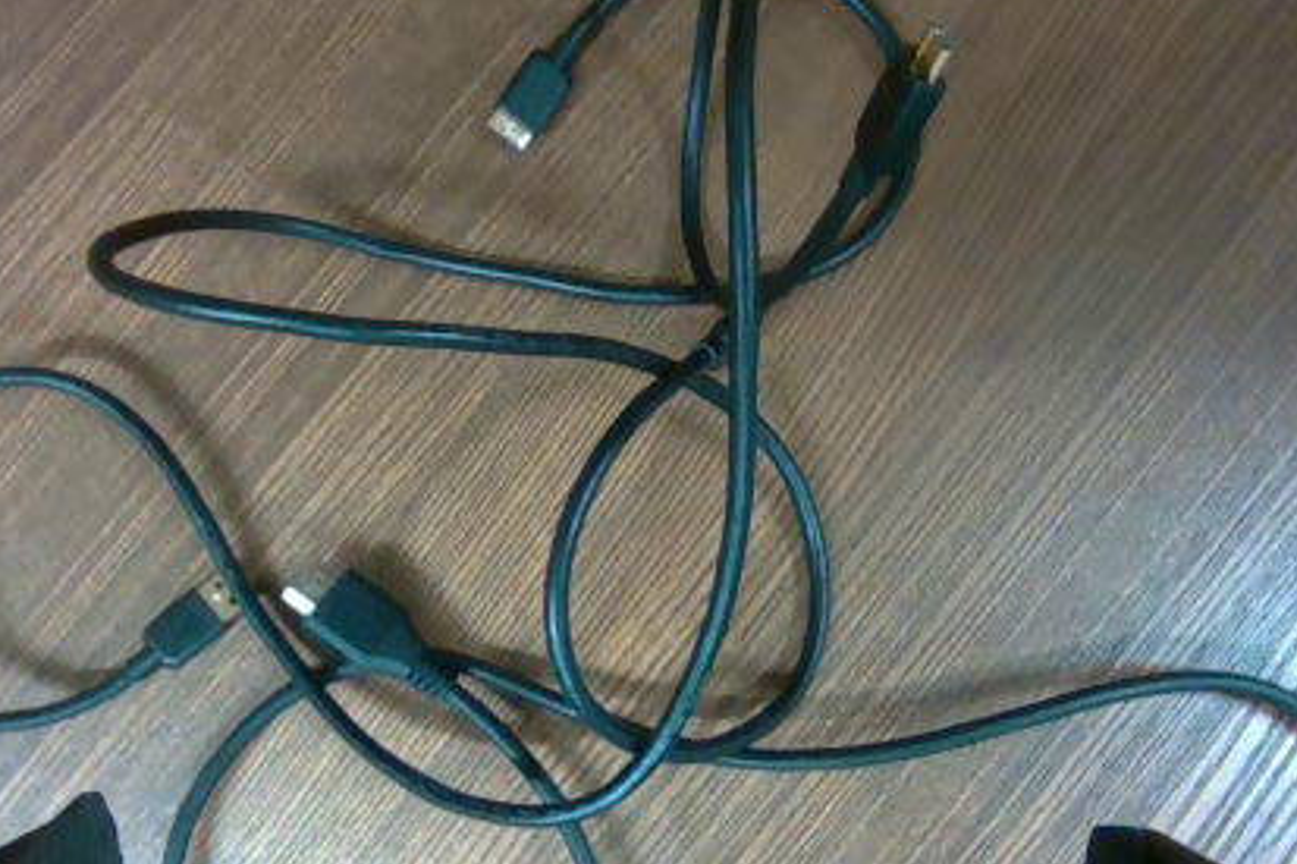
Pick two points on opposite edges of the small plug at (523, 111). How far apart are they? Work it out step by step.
Actual span ~ 2.7 cm
Endpoints: (504, 141), (556, 62)
Span in pixels = sqrt((556 - 504)**2 + (141 - 62)**2) = 95 px
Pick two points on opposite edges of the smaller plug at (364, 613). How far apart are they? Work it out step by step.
Actual span ~ 2.2 cm
Endpoints: (333, 655), (382, 589)
Span in pixels = sqrt((382 - 333)**2 + (655 - 589)**2) = 82 px
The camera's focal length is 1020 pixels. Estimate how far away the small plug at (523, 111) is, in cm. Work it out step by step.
Distance = focal length * actual span / span in pixels = 1020 * 2.7 / 95 = 29.0 cm
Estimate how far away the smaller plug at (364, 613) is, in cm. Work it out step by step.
Distance = focal length * actual span / span in pixels = 1020 * 2.2 / 82 = 27.4 cm
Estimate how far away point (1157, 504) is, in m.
0.284
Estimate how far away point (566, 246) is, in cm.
30.5
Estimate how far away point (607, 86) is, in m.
0.311
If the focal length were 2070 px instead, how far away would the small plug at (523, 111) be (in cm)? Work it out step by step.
Distance = focal length * actual span / span in pixels = 2070 * 2.7 / 95 = 58.8 cm
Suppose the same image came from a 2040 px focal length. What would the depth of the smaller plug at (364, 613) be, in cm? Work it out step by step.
Distance = focal length * actual span / span in pixels = 2040 * 2.2 / 82 = 54.7 cm
